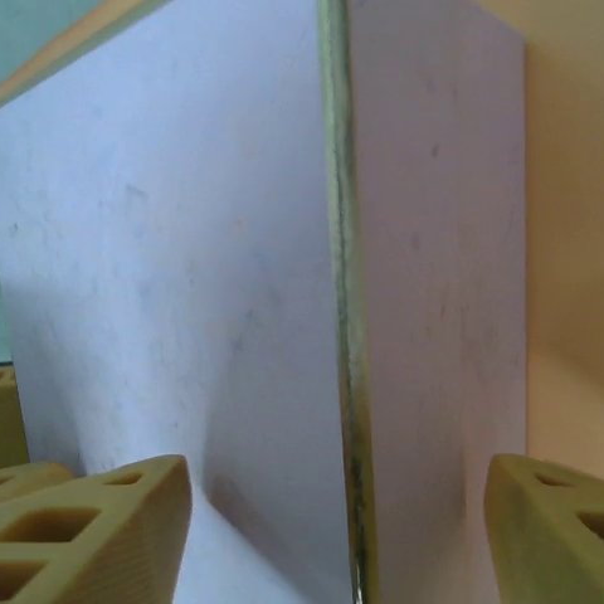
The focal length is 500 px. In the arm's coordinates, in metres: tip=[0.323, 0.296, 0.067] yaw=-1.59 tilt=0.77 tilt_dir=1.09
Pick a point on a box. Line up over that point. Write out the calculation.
Box: pixel (175, 277)
Spot straight below the gripper: (339, 477)
Error right in the image ≈ -0.023 m
Error up in the image ≈ 0.039 m
Image right, in the arm's axes = (cos(yaw), sin(yaw)) = (cos(-1.59), sin(-1.59)) = (-0.019, -1.000)
Image up, in the arm's axes = (-sin(yaw), cos(yaw)) = (1.000, -0.019)
Move = error right × image right + error up × image up = -0.023 × (-0.019, -1.000) + 0.039 × (1.000, -0.019) = (0.039, 0.022) m
New position = tip + move = (0.323, 0.296) + (0.039, 0.022) = (0.362, 0.318) m
Length of the move = √(0.039² + 0.022²) = 0.045 m
Already lined up (within 0.02 m)? 0.045 ≥ 0.02, so no
